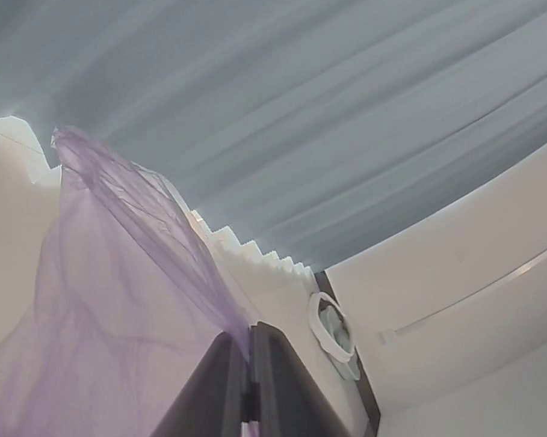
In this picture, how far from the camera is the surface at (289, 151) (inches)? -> 30.8 inches
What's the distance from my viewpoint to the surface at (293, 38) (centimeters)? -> 53.3 centimeters
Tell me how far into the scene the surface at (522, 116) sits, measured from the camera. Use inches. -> 44.8 inches
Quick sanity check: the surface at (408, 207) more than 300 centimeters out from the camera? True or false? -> False
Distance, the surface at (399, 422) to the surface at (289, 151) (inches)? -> 69.7 inches
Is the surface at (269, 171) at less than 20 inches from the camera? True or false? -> False
